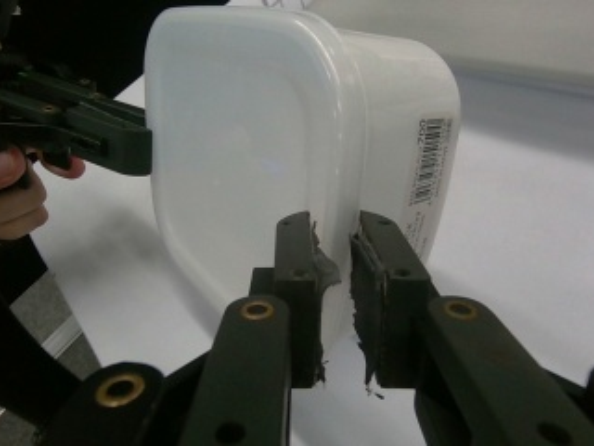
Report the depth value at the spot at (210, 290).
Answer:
The depth is 0.19 m.
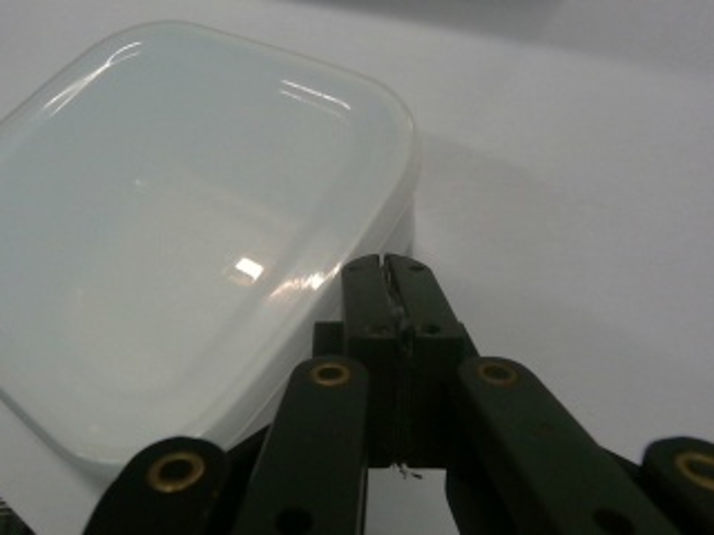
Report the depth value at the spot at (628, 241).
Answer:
The depth is 0.17 m.
